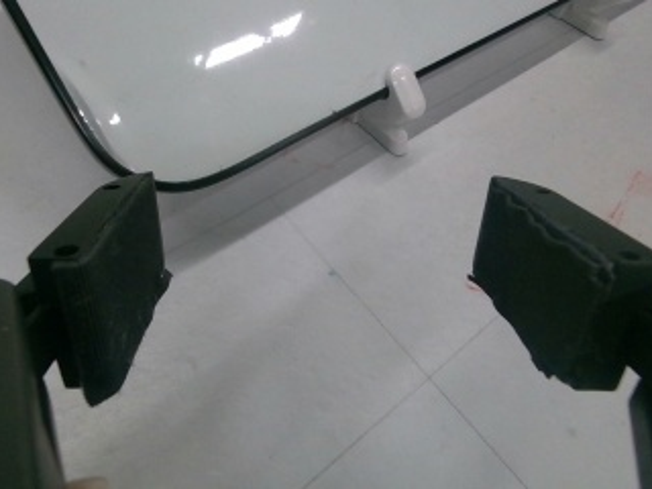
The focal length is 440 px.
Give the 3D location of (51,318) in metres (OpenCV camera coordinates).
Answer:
(-0.047, 0.013, 0.072)

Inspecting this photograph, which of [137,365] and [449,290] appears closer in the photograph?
[137,365]

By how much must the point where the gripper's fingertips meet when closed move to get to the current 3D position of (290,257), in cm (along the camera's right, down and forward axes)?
(-1.1, 1.0, 6.2)

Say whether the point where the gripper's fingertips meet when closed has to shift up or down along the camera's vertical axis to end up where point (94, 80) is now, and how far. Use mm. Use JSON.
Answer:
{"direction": "up", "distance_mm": 45}

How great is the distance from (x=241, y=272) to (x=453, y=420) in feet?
0.289

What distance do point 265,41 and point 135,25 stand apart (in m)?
0.044

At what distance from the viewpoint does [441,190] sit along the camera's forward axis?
0.198m

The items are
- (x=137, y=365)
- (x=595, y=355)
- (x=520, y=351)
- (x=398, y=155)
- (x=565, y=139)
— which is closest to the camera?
(x=595, y=355)

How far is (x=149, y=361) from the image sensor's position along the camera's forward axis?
141 mm

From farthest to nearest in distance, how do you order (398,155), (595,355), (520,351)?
1. (398,155)
2. (520,351)
3. (595,355)

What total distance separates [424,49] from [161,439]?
17.8 centimetres

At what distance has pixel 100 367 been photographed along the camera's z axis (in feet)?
0.245

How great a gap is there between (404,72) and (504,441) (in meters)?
0.139

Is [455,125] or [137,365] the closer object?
[137,365]

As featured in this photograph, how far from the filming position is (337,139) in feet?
0.678

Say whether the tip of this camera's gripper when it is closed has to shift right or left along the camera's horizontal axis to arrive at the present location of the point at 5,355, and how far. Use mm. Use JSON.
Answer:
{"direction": "left", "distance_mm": 40}

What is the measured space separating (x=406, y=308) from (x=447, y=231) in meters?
0.042

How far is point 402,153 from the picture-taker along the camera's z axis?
0.205 m

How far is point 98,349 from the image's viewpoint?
7.3cm

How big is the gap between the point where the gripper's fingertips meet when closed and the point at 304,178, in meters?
0.087

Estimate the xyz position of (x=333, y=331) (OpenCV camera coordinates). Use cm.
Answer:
(0.2, 3.0, 15.6)

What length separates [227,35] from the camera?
14.7cm

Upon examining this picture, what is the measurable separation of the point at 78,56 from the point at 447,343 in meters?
0.151

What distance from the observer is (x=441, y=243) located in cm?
18.3

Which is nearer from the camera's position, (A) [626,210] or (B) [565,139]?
(A) [626,210]

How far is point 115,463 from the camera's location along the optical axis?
0.124 m

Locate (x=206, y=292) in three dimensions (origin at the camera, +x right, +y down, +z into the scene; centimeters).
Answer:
(-4.3, 1.7, 15.7)
